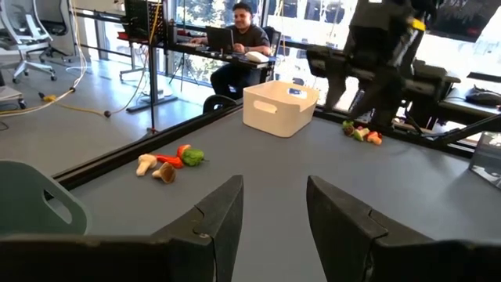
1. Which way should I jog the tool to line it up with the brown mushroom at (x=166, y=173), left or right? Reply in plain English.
For alignment with the brown mushroom at (x=166, y=173), the direction of travel is left.
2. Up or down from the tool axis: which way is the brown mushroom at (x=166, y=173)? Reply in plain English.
To aim directly at the brown mushroom at (x=166, y=173), the end effector must shift, in its own frame, down.
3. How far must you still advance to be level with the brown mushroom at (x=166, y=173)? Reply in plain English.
Projected onto the approach axis, the distance from the fingertips to the brown mushroom at (x=166, y=173) comes to 8.8 in.
